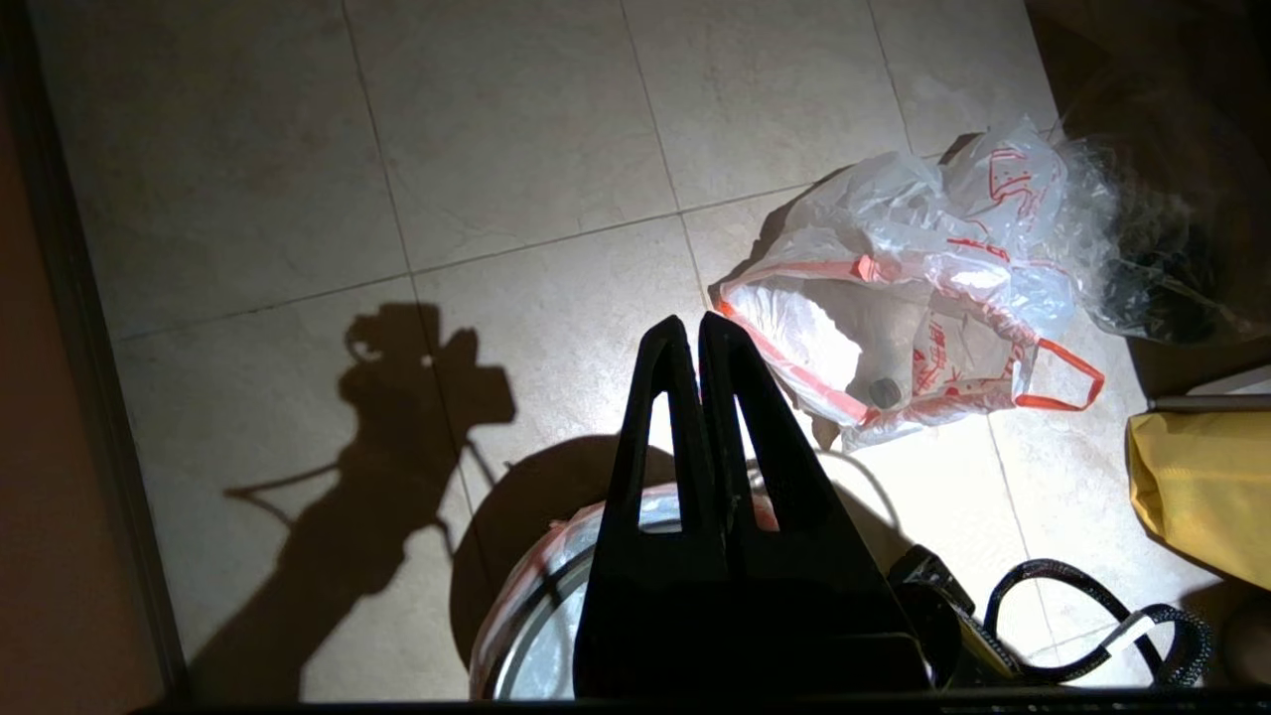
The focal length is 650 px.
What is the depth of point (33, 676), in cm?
48.6
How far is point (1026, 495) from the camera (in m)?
0.72
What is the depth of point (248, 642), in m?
0.65
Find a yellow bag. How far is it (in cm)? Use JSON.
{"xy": [1197, 493], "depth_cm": 64.7}
